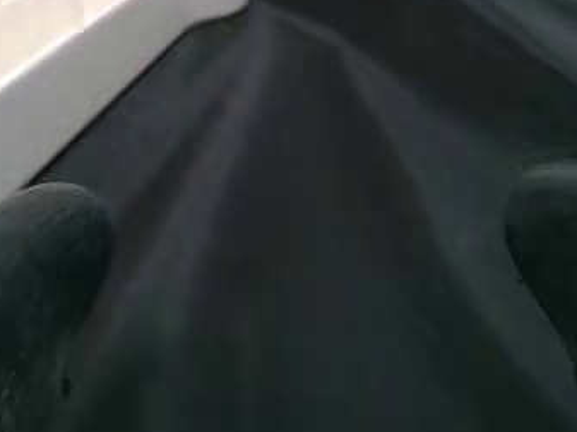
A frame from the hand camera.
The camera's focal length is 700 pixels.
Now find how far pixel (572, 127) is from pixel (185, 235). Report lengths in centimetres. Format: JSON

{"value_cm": 11.4}

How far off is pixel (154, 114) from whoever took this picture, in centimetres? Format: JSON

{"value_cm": 24.3}

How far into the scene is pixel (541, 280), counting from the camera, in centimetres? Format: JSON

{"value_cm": 9.5}

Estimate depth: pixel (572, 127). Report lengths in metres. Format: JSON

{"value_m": 0.202}

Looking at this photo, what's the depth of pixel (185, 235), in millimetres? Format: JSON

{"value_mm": 180}

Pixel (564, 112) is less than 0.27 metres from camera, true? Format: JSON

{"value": true}

